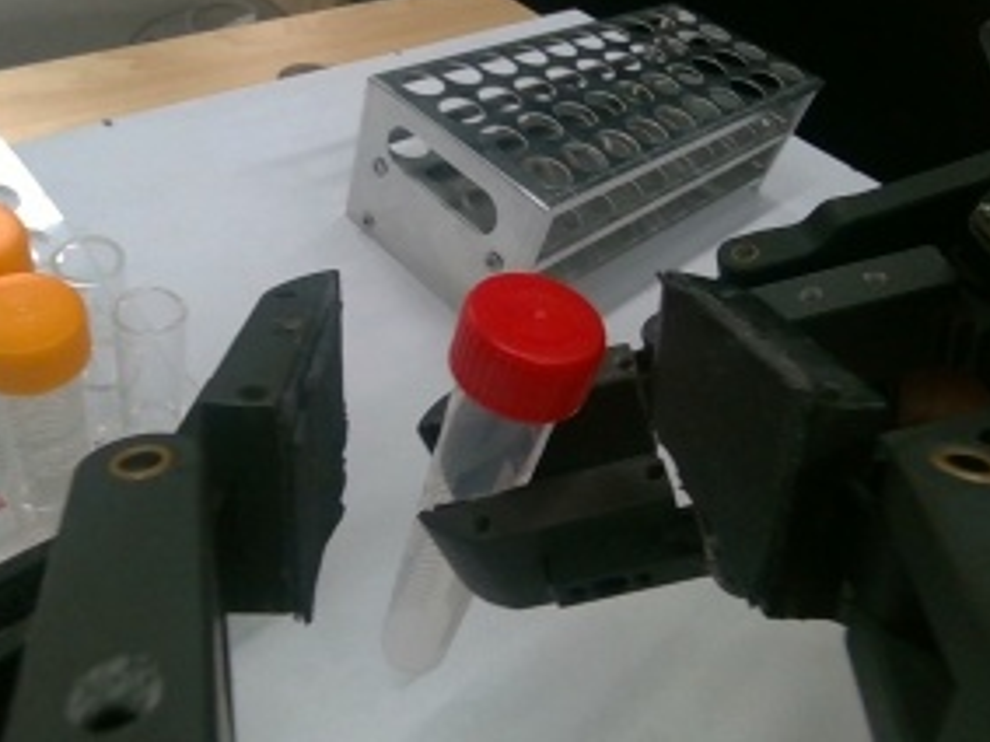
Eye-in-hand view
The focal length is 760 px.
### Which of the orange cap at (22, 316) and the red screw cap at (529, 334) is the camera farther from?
the orange cap

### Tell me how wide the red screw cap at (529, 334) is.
2.0 centimeters

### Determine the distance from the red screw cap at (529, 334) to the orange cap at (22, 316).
8.8 centimeters

